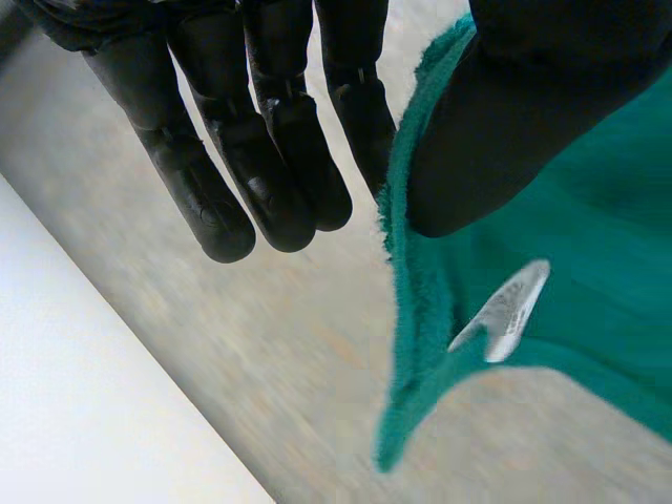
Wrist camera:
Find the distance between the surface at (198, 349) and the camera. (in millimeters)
approx. 682 mm

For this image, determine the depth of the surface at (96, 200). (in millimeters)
approx. 829 mm

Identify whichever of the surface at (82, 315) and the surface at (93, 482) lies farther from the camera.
the surface at (82, 315)

